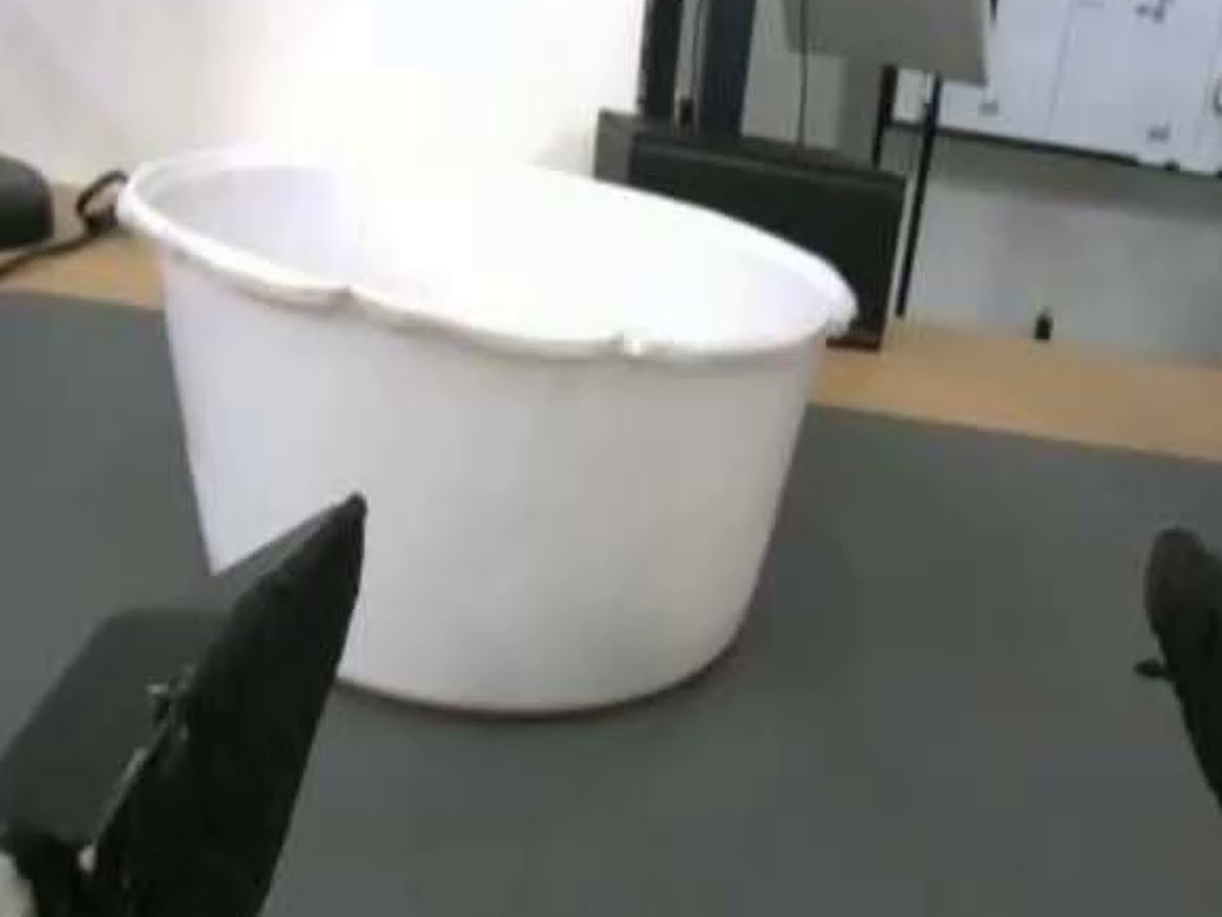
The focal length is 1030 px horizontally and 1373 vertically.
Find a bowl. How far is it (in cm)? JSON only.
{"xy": [483, 433], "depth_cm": 26.2}
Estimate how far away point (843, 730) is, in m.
0.329
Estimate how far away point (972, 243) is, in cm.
303.1
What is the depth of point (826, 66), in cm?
277.0
